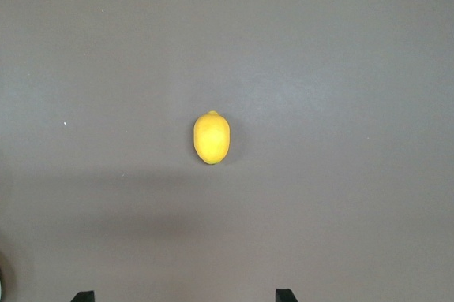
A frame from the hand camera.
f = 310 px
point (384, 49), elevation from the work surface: 0.0 in
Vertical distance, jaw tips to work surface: 16.5 in
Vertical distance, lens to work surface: 22.4 in
